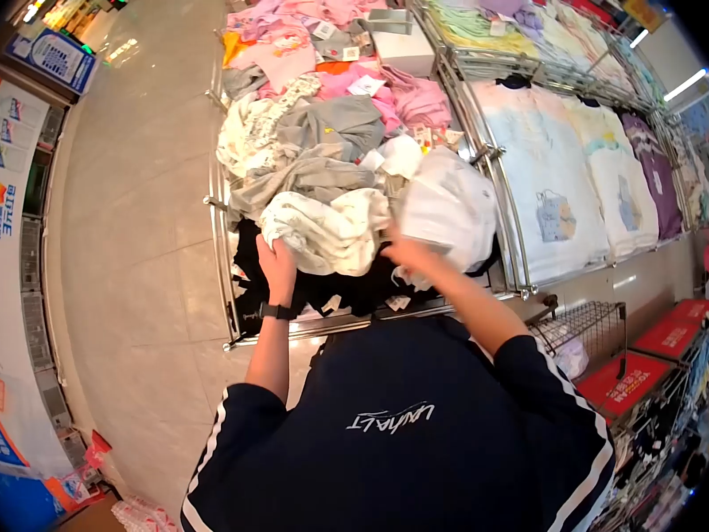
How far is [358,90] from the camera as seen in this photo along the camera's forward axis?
646 mm

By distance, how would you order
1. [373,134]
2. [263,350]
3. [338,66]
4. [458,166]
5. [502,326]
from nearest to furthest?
1. [502,326]
2. [263,350]
3. [458,166]
4. [373,134]
5. [338,66]

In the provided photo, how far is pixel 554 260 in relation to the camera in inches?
27.45

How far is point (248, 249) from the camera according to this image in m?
0.695

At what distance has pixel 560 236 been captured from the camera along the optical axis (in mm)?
691

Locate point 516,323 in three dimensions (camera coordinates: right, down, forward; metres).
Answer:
(0.250, 0.086, 0.357)

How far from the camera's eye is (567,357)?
35.84 inches

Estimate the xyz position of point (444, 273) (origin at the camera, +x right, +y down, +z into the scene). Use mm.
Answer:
(163, 12, 473)

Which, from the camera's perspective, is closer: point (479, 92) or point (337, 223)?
point (337, 223)

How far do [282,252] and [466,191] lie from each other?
0.383 metres

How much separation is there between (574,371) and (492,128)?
1.079 meters

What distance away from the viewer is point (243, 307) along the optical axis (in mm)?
692

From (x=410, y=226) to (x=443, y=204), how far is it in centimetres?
7.8

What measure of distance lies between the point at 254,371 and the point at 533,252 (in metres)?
0.800

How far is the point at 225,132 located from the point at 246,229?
0.301 metres

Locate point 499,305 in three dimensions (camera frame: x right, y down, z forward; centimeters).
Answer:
(22.8, 6.0, 38.2)

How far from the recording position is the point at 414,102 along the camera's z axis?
67.5 cm

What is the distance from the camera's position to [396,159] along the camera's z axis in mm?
661

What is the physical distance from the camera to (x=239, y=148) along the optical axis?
643 millimetres

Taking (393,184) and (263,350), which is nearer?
(263,350)

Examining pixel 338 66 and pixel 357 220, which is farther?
pixel 338 66

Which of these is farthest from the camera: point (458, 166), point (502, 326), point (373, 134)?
point (373, 134)

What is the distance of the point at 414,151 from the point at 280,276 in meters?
0.471
